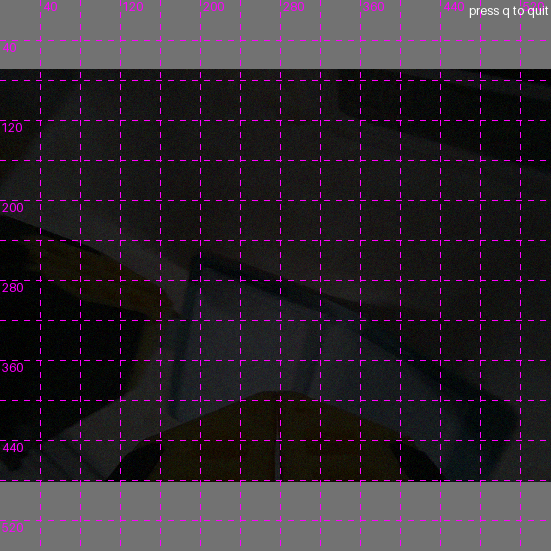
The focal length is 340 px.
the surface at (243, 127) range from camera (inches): 6.4
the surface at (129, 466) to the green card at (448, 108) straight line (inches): 5.2
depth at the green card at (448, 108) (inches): 4.4
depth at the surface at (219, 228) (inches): 6.9
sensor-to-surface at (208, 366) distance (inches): 7.6
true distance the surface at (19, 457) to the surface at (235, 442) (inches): 14.0
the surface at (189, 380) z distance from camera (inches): 7.9
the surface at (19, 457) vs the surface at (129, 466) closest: surface at (129, 466)
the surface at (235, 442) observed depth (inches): 2.8
